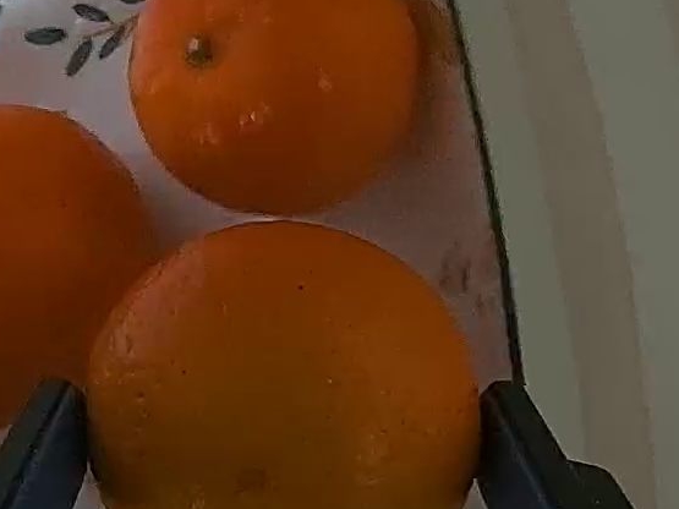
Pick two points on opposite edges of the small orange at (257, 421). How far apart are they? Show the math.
Actual span: about 5.7 cm
Endpoints: (91, 429), (477, 411)
Span in the image = sqrt((477 - 91)^2 + (429 - 411)^2) = 386 px
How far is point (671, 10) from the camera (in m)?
0.155
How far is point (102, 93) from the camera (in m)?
0.214
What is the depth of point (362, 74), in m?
0.140
